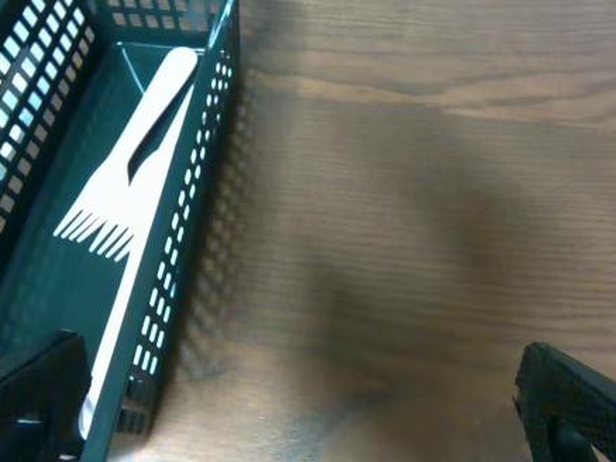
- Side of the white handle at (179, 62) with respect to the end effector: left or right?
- Left for the white handle at (179, 62).
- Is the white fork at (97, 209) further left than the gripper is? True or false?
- True
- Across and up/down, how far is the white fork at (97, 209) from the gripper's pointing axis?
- Move the gripper 12.1 centimeters to the left and 4.3 centimeters down.
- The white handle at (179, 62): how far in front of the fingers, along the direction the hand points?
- Something like 26.3 centimeters.
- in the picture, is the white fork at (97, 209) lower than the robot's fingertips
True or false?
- False.
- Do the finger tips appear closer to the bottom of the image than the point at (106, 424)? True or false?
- False.
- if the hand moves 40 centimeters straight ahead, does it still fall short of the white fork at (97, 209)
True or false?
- False
